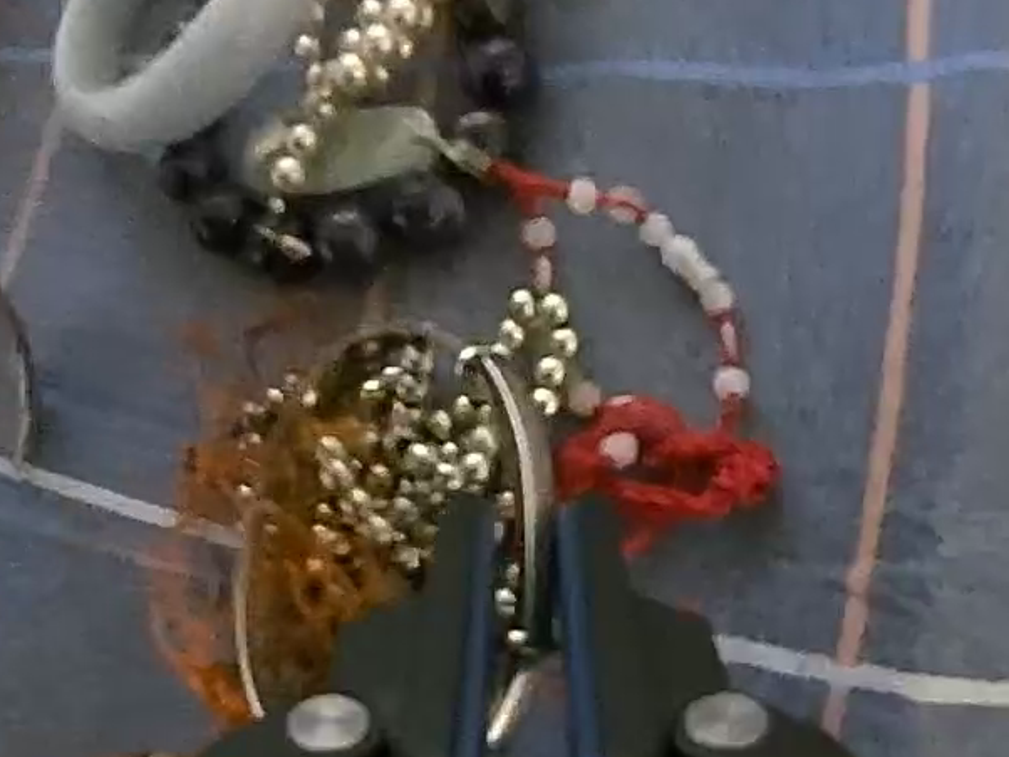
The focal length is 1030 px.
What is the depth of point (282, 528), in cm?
14.9
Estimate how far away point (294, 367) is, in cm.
17.7
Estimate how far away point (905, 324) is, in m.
0.147
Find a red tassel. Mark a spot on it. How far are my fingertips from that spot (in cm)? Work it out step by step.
Where the fingertips would meet: at (522, 545), depth: about 12.9 cm
Red tassel: at (686, 469), depth: about 14.7 cm
Forward = object depth - fingertip depth = 14.7 - 12.9 = 1.8 cm
Right of the fingertips: about 2.4 cm
Down from the fingertips: about -0.6 cm
Distance = sqrt(forward^2 + right^2 + down^2) = sqrt(1.8^2 + 2.4^2 + (-0.6)^2) = 3.1 cm
